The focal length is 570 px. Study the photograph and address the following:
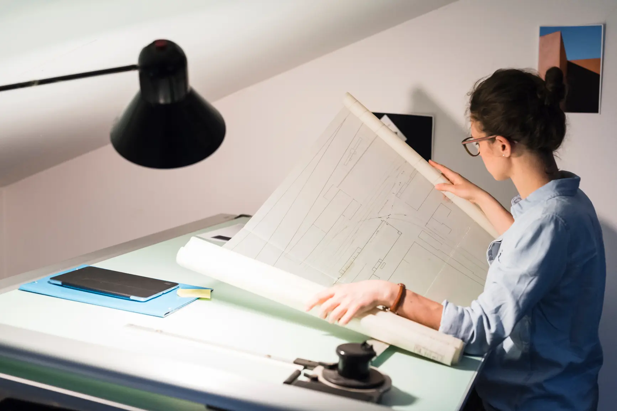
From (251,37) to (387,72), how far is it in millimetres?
757

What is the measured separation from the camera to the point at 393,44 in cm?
209

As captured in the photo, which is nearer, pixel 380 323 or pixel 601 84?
pixel 380 323

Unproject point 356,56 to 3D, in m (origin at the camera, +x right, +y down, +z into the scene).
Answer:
(0.18, -0.56, 2.14)

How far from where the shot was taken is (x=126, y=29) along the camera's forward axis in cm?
95

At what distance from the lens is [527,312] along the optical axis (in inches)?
43.7

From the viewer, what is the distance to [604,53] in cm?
189

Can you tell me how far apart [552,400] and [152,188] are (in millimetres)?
1808

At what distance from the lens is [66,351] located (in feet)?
3.16

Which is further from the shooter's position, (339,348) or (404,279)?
(404,279)

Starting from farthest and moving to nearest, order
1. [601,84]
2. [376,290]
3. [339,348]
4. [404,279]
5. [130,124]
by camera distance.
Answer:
1. [601,84]
2. [404,279]
3. [376,290]
4. [339,348]
5. [130,124]

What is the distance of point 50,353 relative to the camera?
0.96 m

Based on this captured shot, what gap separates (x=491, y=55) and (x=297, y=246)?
1.11 metres

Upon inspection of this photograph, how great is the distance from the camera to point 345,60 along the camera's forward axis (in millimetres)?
2156

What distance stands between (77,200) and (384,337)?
187 cm

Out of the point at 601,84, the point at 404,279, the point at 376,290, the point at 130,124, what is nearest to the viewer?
the point at 130,124

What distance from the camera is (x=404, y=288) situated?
1135mm

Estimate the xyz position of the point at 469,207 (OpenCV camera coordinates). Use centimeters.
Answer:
(44, 1, 157)

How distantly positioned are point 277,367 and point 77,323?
0.43 meters

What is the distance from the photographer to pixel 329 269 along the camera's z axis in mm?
1350

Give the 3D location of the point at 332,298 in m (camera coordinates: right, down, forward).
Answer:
(0.05, 0.18, 1.12)

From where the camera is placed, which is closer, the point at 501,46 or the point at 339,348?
the point at 339,348

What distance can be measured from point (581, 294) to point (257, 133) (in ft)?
4.71
